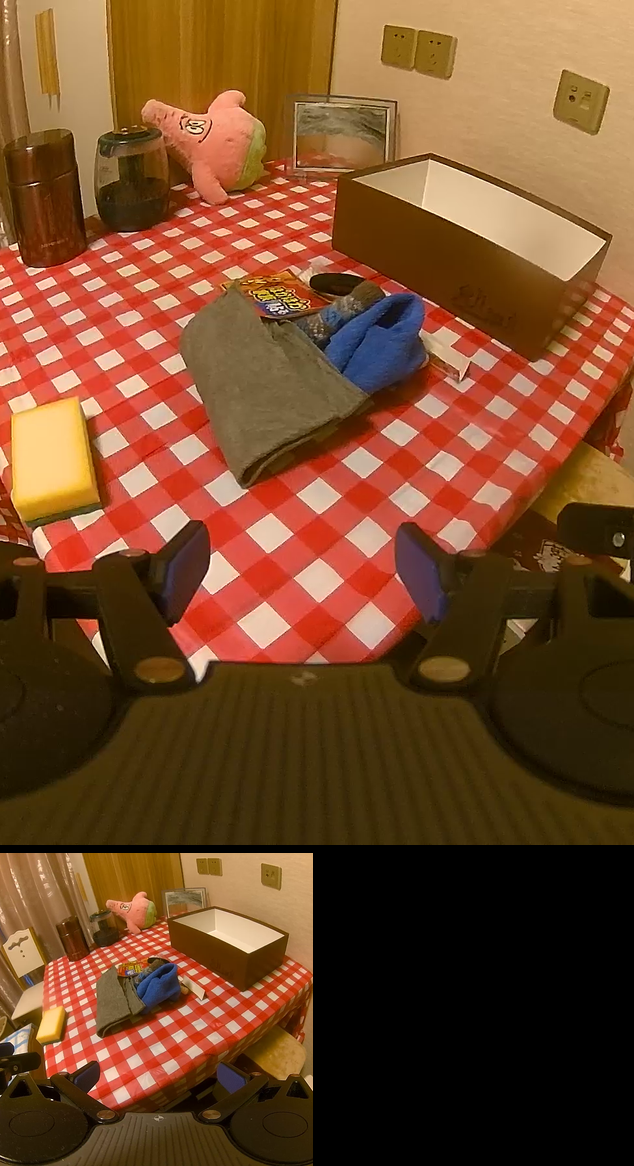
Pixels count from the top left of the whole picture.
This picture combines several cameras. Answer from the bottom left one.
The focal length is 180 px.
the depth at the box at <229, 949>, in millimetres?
Approx. 398 millimetres.
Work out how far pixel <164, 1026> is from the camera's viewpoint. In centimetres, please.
Approx. 40.6 centimetres.
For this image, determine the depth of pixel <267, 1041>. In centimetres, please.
Approx. 52.6 centimetres.
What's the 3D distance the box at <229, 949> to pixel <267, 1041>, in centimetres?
Approx. 35.1 centimetres.
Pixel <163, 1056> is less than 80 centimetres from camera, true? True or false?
True.
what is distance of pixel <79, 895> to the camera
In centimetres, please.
Approx. 125.0 centimetres.
